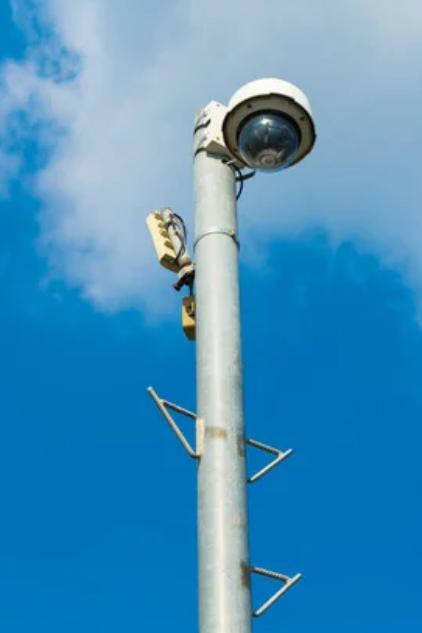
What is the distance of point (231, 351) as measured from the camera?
9071 mm

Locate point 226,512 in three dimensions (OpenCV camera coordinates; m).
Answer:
(0.11, 1.41, 8.20)

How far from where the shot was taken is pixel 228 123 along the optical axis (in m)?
9.07

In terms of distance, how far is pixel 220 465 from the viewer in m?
8.42

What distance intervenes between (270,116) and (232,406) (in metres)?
2.31

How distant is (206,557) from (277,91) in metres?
3.63

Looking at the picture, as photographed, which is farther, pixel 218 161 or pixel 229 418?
pixel 218 161

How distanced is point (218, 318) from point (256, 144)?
1432 millimetres

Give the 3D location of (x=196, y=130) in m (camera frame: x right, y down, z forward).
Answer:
(-0.13, -1.79, 10.89)

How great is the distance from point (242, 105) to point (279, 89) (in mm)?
319

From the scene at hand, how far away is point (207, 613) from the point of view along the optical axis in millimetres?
7894

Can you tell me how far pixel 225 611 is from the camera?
7.83m

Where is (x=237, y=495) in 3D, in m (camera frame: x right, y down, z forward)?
(0.19, 1.31, 8.34)

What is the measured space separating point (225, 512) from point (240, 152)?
287cm

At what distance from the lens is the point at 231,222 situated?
32.6 feet

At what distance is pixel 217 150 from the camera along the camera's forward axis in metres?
10.5

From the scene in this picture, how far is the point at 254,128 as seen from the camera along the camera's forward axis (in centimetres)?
902

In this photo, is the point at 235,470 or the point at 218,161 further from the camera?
the point at 218,161

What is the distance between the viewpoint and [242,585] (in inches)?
314

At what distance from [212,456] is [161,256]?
309 centimetres
